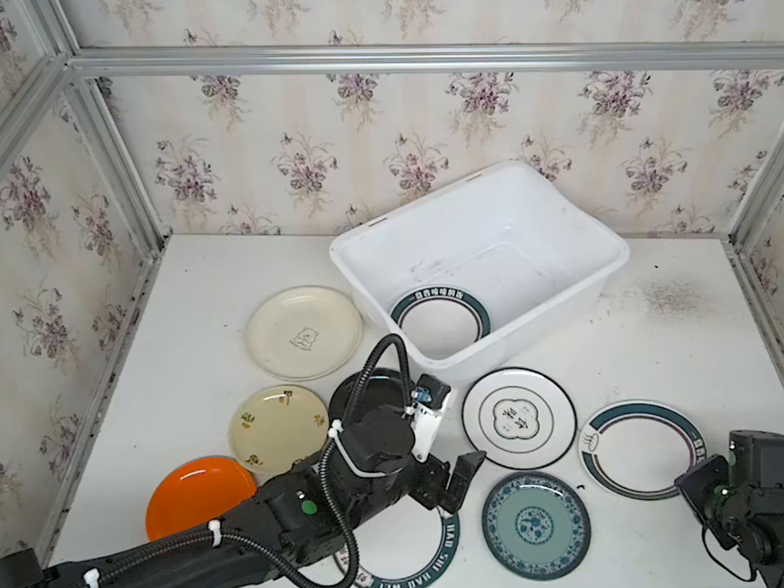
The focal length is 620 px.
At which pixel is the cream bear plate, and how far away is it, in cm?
(300, 332), 108.1 cm
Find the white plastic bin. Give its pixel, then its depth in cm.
(509, 236), 123.5 cm
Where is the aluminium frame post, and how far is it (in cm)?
(98, 116), 102.8 cm
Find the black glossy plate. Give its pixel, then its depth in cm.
(377, 410), 61.9 cm
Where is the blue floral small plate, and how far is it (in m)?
(536, 526), 0.864 m
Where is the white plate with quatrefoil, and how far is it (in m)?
(519, 418), 0.973 m
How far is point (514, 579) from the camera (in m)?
0.815
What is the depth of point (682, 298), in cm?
115.7
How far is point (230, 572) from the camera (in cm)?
51.2
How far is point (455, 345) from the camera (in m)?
0.891
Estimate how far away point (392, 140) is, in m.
1.151
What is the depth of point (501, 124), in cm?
112.4
